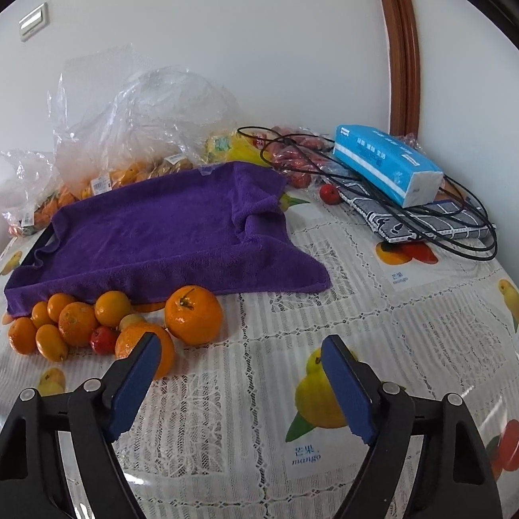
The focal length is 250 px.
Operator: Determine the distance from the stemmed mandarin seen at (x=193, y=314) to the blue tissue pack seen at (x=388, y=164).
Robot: 280 millimetres
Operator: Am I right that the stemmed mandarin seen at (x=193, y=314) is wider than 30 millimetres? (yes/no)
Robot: Yes
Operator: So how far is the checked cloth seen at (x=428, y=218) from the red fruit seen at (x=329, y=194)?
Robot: 135 millimetres
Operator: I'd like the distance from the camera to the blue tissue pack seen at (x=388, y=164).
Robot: 242 millimetres
